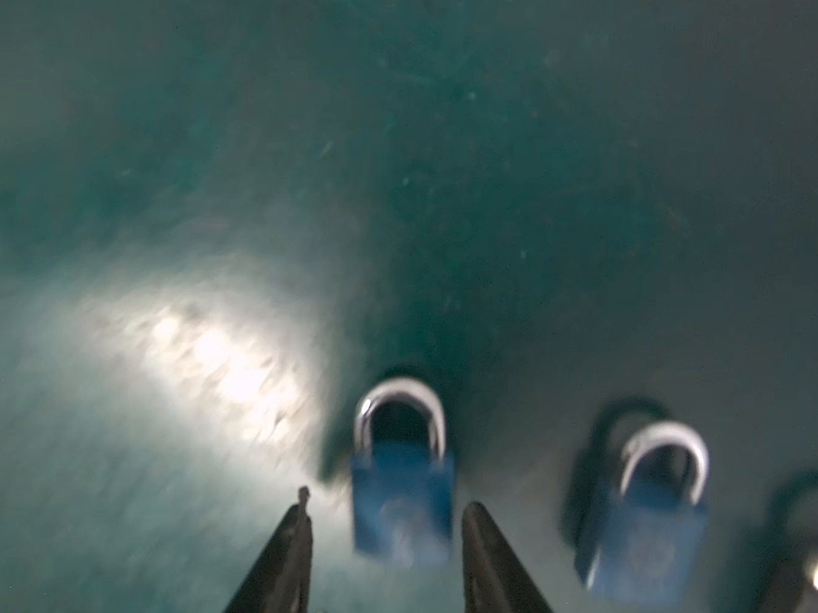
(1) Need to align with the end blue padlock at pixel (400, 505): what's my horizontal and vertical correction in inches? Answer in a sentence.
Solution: The horizontal and vertical correction to target the end blue padlock is 0.2 in to the right and 0.2 in up.
